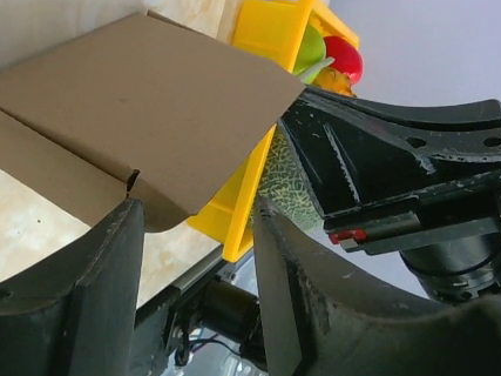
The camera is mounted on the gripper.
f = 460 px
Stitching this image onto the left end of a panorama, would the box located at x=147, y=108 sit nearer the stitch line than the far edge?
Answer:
no
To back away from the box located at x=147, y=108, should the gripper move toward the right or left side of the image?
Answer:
right
